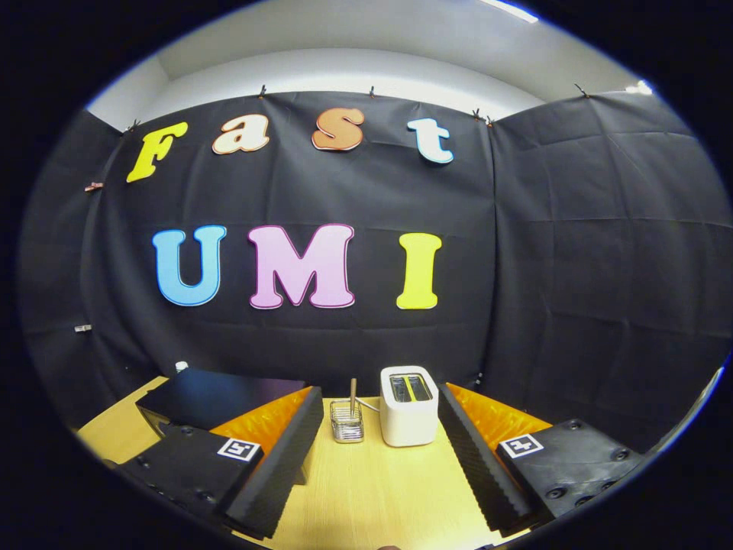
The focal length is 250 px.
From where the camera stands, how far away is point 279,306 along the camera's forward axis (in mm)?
856

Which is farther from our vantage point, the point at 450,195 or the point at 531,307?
the point at 450,195

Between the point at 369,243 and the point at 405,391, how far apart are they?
610mm

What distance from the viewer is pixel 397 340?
933 mm

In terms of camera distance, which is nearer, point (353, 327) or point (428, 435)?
point (428, 435)

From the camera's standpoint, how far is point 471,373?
1.017m

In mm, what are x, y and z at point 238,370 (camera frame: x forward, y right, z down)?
(823, -510, 421)

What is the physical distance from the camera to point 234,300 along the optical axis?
82.4cm

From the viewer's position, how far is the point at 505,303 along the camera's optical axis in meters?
0.937

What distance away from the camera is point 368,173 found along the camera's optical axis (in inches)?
35.72

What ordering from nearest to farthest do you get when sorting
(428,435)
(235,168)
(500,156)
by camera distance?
1. (428,435)
2. (235,168)
3. (500,156)

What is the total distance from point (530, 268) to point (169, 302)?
1451 mm

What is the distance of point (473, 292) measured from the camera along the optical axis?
1.003 meters

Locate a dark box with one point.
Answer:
(216, 397)

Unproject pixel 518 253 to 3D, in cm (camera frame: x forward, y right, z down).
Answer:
(90.1, 62.5, -10.7)

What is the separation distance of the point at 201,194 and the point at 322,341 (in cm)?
82.0

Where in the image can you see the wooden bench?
(376,496)

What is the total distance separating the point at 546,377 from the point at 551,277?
0.450 meters

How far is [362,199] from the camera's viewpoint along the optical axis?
90.3 centimetres
